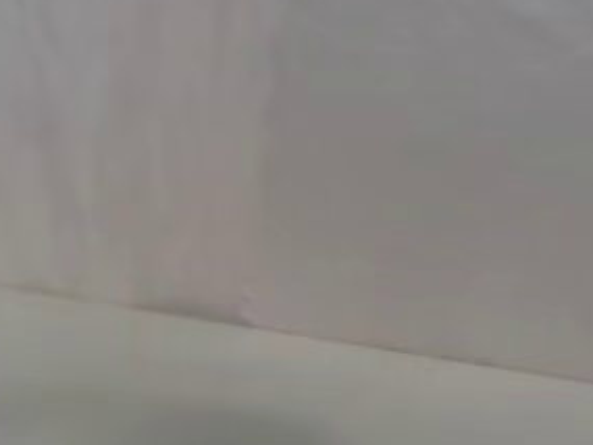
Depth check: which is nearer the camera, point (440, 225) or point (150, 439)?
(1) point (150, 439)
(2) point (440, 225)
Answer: (1)
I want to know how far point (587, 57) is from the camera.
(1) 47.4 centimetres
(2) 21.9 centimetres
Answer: (1)
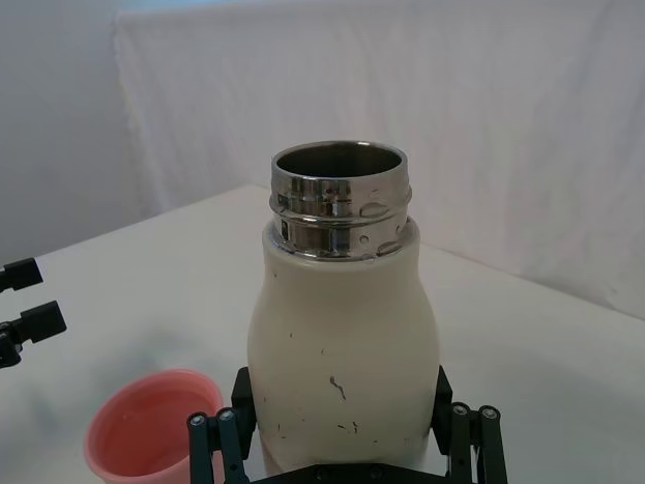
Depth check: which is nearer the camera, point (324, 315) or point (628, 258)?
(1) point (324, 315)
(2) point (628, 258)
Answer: (1)
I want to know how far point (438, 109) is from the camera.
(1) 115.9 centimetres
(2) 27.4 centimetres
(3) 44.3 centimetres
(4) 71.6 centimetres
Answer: (3)
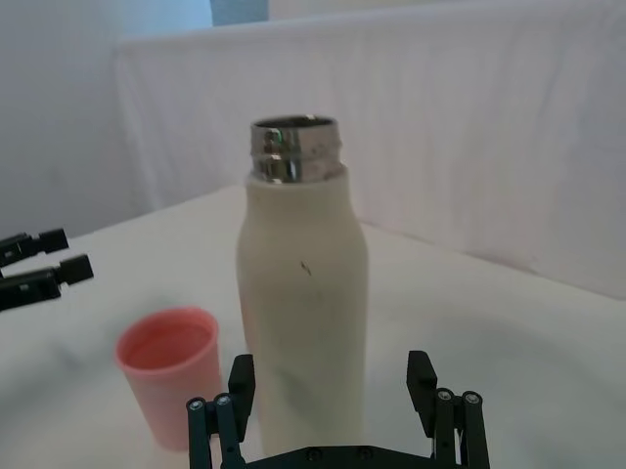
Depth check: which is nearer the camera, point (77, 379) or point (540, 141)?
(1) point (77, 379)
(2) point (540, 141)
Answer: (1)
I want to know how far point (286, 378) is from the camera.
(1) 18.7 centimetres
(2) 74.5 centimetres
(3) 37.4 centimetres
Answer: (1)
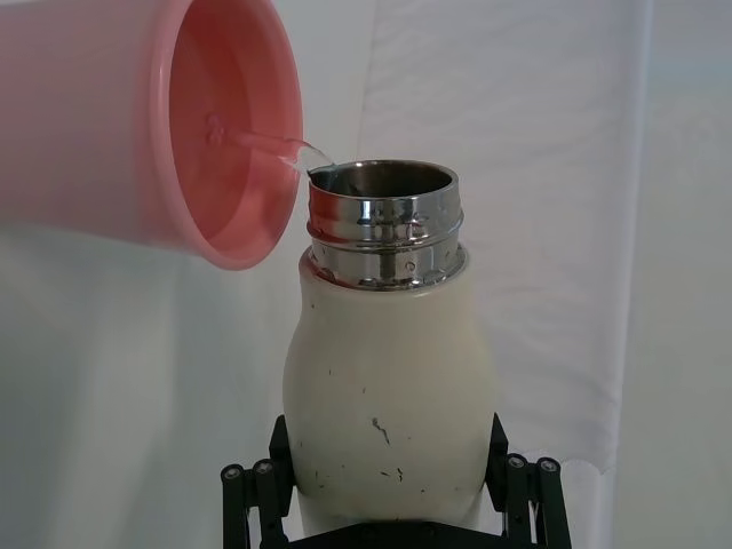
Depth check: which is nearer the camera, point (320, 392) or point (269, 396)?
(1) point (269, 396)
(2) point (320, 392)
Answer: (2)
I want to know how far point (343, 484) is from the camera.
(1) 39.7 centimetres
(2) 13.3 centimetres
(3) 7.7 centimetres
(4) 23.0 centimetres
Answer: (2)
